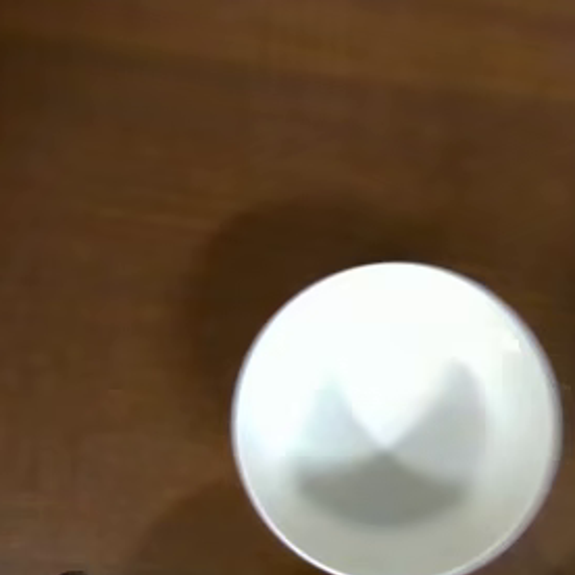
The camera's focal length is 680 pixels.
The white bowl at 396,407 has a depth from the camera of 30.0 cm.
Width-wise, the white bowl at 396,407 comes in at 12.1 cm.
